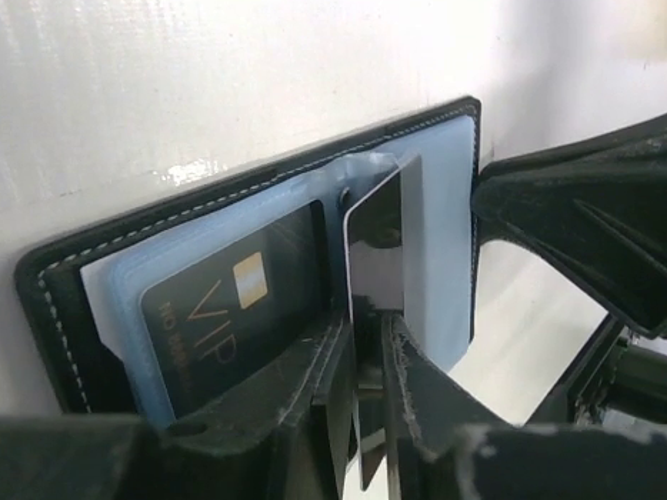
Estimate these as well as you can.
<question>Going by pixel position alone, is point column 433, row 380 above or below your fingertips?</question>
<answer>Below.</answer>
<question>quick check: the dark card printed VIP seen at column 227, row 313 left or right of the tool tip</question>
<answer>Left.</answer>
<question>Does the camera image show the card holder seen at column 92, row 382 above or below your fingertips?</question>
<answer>Below.</answer>
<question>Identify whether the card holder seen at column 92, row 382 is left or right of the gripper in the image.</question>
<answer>Left.</answer>
